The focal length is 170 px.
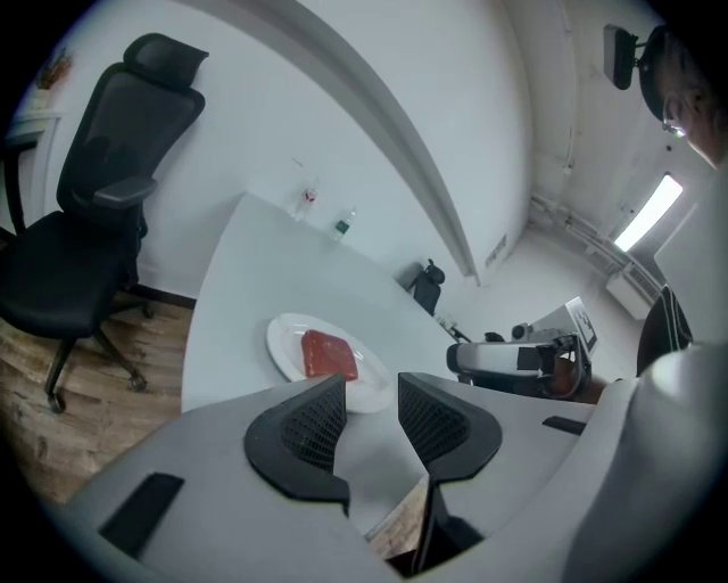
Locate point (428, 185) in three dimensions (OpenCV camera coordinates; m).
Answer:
(0.439, -0.770, 1.096)

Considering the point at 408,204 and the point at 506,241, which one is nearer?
the point at 408,204

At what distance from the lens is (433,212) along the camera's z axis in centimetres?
131.1

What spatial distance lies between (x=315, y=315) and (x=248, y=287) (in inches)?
4.20

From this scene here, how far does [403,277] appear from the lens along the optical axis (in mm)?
1640

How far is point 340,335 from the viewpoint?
0.793 feet

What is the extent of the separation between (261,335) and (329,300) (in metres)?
0.178

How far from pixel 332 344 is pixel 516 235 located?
3678 millimetres

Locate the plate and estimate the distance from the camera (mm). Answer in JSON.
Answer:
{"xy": [278, 341], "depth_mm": 158}

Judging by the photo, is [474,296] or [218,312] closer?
[218,312]

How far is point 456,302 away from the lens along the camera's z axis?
2.933 metres

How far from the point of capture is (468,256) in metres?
1.976

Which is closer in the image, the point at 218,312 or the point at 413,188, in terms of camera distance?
the point at 218,312

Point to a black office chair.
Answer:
(80, 227)

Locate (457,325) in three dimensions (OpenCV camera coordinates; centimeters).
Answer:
(170.6, 64.9, 300.7)

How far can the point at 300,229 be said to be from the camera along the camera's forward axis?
26.04 inches

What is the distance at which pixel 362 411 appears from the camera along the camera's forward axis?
151 millimetres

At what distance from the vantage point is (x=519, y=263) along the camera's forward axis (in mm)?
2532

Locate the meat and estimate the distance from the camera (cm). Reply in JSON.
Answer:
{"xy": [327, 352], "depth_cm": 18.3}

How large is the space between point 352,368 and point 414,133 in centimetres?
106.9
